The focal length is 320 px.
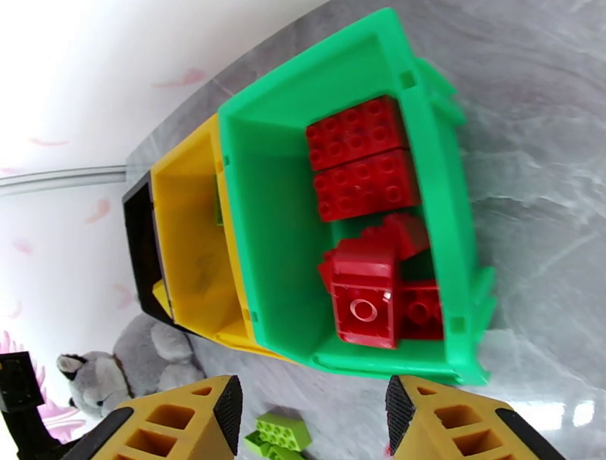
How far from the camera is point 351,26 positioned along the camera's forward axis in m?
0.112

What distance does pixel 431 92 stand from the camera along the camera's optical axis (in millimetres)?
103

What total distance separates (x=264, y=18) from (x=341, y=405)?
1.108 feet

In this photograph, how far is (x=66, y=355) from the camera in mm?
309

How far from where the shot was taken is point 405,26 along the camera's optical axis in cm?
17.0

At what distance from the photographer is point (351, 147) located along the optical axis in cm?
18.3

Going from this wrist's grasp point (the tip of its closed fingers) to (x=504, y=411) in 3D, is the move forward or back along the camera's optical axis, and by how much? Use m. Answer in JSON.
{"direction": "back", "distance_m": 0.031}

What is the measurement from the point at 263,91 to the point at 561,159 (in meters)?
0.161

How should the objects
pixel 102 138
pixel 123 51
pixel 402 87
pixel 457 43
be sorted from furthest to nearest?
1. pixel 102 138
2. pixel 123 51
3. pixel 457 43
4. pixel 402 87

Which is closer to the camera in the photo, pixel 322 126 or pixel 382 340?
pixel 382 340

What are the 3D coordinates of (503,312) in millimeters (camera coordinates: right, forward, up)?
(111, 156, -47)

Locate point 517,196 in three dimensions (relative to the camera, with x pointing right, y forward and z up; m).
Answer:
(0.111, 0.145, 0.019)

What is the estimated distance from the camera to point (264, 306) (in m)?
0.173

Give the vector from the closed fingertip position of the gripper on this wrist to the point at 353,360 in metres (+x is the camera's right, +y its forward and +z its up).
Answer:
(0.022, 0.086, -0.026)

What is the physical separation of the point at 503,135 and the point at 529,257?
0.224 feet

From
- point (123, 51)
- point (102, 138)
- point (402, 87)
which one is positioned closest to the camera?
point (402, 87)

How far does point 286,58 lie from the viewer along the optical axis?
240 millimetres

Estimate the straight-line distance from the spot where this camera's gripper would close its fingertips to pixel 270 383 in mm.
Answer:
254

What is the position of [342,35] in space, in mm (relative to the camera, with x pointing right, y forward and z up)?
(13, 116, 83)

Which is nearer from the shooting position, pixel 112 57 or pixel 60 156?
pixel 112 57

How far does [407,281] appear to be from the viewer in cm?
19.2

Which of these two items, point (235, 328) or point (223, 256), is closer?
point (235, 328)

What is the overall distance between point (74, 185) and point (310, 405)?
0.608 metres

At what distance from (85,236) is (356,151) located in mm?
622

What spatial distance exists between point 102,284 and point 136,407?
0.651m

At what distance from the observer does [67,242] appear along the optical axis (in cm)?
50.9

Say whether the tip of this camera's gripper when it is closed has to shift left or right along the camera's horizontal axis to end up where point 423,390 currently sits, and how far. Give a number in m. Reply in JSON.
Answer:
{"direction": "right", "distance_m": 0.029}
